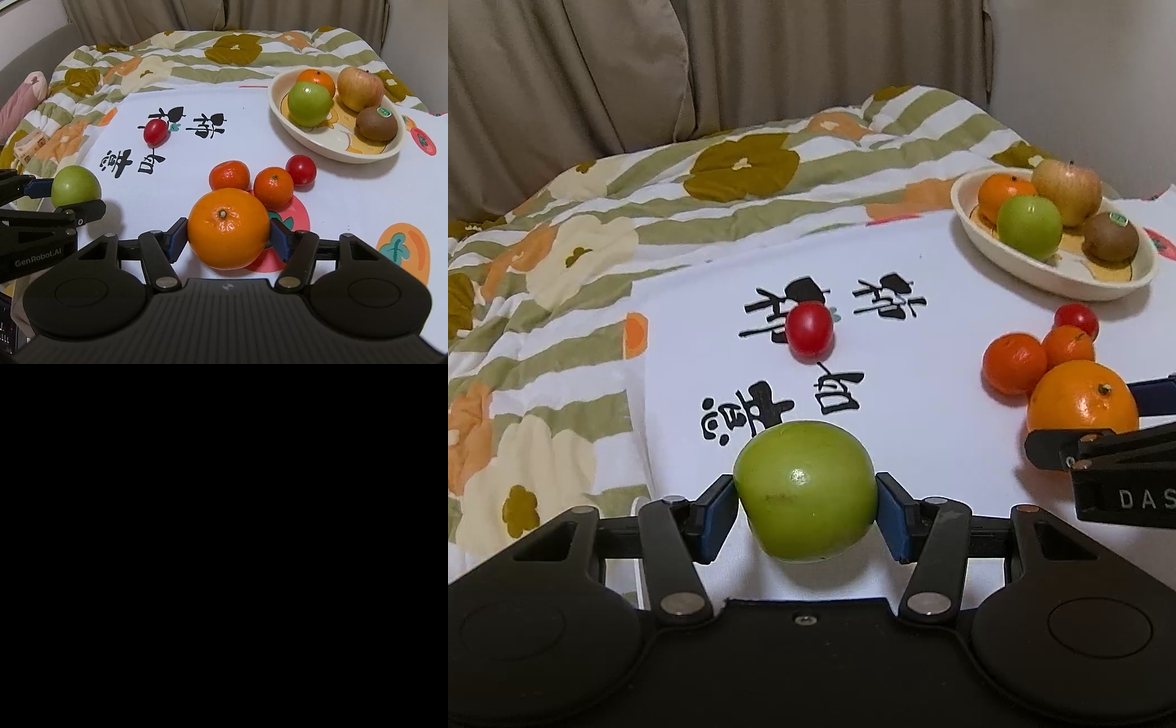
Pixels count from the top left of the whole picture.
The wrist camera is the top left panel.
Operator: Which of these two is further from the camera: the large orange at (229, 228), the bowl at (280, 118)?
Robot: The more distant is the bowl.
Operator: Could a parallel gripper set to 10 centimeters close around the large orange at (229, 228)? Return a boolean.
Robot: True
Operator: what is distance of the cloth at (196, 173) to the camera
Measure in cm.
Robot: 22.5 centimeters or so.
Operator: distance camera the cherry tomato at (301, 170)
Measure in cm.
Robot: About 18.7 centimeters.
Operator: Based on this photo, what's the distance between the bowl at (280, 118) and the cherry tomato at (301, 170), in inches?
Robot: Best guess: 2.5 inches.
